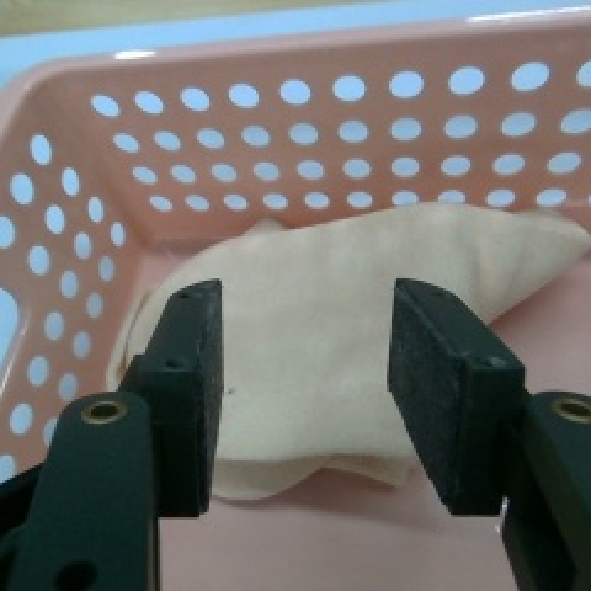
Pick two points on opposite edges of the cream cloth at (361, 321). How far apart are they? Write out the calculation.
Physical size ≈ 7.9 cm
Endpoints: (348, 220), (384, 481)
Size in pixels = √((384 - 348)² + (481 - 220)²) = 263 px
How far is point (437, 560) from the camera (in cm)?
14.7
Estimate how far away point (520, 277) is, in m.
0.151
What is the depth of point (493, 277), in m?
0.149
